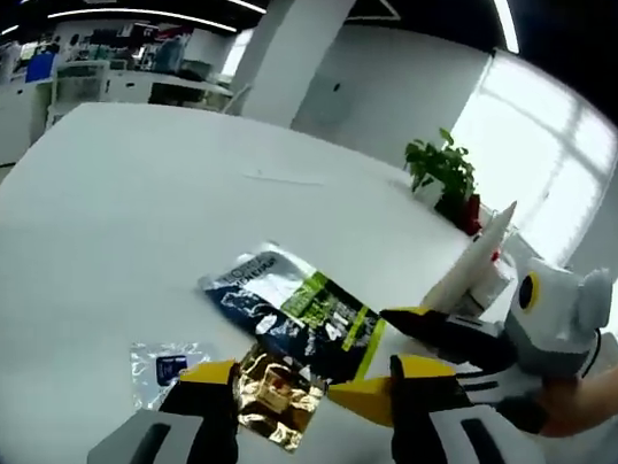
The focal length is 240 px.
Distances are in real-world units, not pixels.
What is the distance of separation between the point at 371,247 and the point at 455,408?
13.30 inches

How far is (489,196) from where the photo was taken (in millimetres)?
1948

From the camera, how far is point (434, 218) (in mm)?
834

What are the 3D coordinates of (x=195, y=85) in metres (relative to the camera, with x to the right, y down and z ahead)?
(-1.082, -1.419, 1.841)

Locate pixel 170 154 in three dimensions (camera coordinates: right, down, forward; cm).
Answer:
(-24.6, -14.1, 36.7)

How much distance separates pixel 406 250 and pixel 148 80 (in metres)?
2.253

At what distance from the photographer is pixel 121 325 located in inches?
4.84

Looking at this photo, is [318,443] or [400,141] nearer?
[318,443]

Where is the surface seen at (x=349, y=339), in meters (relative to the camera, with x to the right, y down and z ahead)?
(0.037, 0.097, 0.204)

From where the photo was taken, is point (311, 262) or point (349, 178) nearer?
point (311, 262)

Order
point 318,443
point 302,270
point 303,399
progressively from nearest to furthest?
point 318,443
point 303,399
point 302,270

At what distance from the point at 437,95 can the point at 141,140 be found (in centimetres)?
289.5

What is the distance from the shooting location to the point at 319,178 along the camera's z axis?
574 millimetres

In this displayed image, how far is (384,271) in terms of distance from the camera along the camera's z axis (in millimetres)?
338

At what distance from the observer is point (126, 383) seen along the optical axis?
9.5 centimetres

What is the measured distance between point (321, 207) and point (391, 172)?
100.7 centimetres

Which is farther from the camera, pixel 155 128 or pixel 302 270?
pixel 155 128

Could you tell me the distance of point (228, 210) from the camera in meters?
0.298

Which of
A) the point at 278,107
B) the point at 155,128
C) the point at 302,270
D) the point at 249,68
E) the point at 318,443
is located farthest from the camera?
the point at 278,107

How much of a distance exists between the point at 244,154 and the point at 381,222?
335 millimetres

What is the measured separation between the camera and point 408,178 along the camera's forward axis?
59.24 inches

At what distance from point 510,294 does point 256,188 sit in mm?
818

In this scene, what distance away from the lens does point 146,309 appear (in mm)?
144
